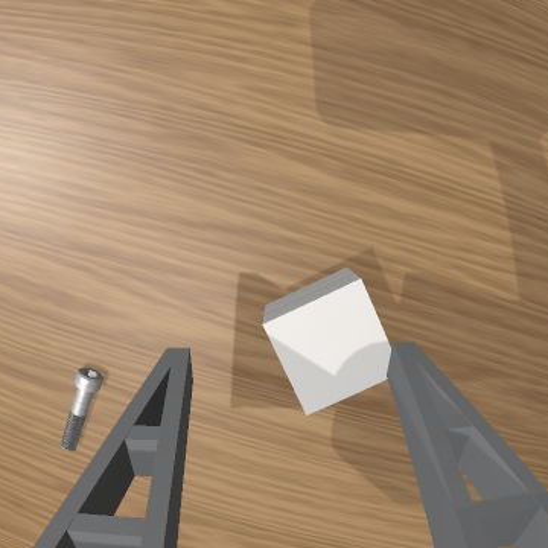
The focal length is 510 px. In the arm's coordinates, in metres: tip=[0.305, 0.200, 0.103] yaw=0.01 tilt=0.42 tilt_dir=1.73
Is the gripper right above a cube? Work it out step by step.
Cube: at (328, 340)
Spot straight below the gripper: (290, 341)
Gap right in the image: about 0.010 m
Gap up in the image: about 0.001 m
Image right, in the arm's axes = (cos(yaw), sin(yaw)) = (cos(0.01), sin(0.01)) = (1.000, 0.010)
Image up, in the arm's axes = (-sin(yaw), cos(yaw)) = (-0.010, 1.000)
Move = gap right * image right + gap up * image up = 0.010 * (1.000, 0.010) + 0.001 * (-0.010, 1.000) = (0.010, 0.001) m
Goal = tip + move = (0.305, 0.200) + (0.010, 0.001) = (0.315, 0.201) m
Distance to move = sqrt(0.010^2 + 0.001^2) = 0.010 m
Lined up (within 0.02 m)? 0.010 < 0.02, so yes
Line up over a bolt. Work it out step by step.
Bolt: at (81, 405)
Spot straight below the gripper: (290, 341)
Gap right in the image: about -0.069 m
Gap up in the image: about -0.028 m
Image right, in the arm's axes = (cos(yaw), sin(yaw)) = (cos(0.01), sin(0.01)) = (1.000, 0.010)
Image up, in the arm's axes = (-sin(yaw), cos(yaw)) = (-0.010, 1.000)
Move = gap right * image right + gap up * image up = -0.069 * (1.000, 0.010) + (-0.028) * (-0.010, 1.000) = (-0.069, -0.029) m
Goal = tip + move = (0.305, 0.200) + (-0.069, -0.029) = (0.236, 0.171) m
Distance to move = sqrt((-0.069)^2 + (-0.029)^2) = 0.075 m
Lined up already (within 0.02 m)? 0.075 >= 0.02, so no
